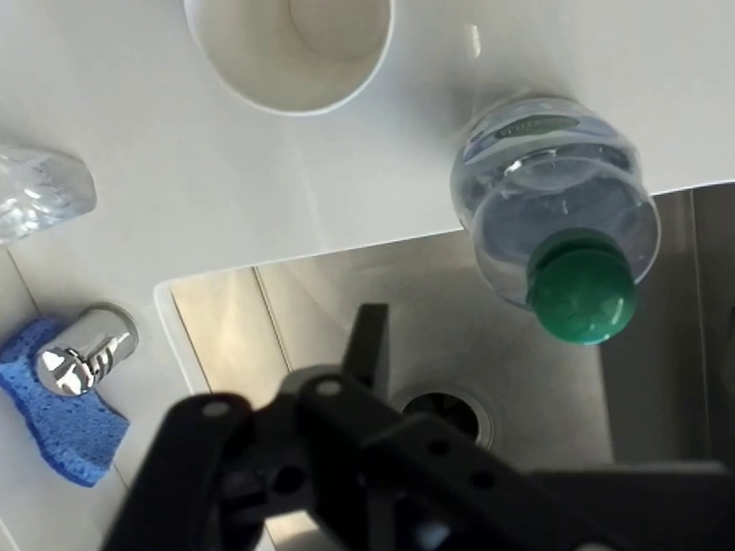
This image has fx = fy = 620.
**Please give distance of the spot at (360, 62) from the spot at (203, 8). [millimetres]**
94 millimetres

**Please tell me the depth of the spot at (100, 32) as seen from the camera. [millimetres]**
397 millimetres

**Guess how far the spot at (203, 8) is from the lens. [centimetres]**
27.8 centimetres

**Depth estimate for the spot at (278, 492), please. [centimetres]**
11.7 centimetres

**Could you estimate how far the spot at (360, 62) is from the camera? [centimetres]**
34.5 centimetres

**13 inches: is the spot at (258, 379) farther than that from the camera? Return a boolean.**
true

